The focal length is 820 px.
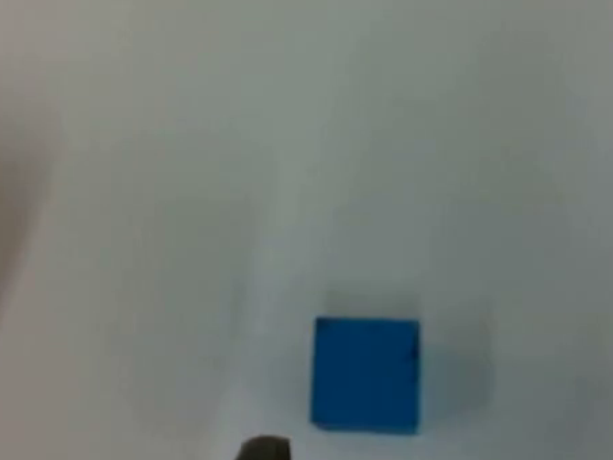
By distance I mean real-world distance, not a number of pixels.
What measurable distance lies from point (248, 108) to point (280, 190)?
0.056 metres

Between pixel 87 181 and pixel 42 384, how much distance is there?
0.385 ft

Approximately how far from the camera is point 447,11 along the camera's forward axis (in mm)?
495

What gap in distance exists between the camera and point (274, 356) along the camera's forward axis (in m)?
0.430

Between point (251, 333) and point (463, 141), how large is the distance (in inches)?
6.29

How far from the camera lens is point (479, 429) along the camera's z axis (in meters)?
0.406

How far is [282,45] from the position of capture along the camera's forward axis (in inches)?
19.61

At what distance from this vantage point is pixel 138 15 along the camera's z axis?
1.691ft

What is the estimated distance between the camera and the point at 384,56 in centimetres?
48.9

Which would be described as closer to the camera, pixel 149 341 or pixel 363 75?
pixel 149 341

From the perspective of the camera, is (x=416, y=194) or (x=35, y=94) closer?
(x=416, y=194)

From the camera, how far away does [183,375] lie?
1.415 ft

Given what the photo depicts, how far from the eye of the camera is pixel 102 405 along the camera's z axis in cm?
43.0

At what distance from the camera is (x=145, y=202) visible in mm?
470

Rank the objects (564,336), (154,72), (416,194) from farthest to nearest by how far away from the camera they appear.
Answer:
1. (154,72)
2. (416,194)
3. (564,336)

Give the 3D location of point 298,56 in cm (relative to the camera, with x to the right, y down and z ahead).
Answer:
(-0.5, -10.3, 49.4)

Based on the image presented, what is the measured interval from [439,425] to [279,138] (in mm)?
184

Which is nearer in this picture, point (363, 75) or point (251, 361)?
point (251, 361)

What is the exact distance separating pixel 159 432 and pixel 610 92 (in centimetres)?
30.8

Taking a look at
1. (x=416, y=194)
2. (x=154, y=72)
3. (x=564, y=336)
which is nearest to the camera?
(x=564, y=336)

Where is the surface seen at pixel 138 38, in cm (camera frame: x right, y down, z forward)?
(-10.1, -11.5, 50.9)

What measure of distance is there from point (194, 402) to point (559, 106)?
25.9 cm

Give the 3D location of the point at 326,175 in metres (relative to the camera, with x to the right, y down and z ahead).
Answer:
(0.011, -0.031, 0.464)
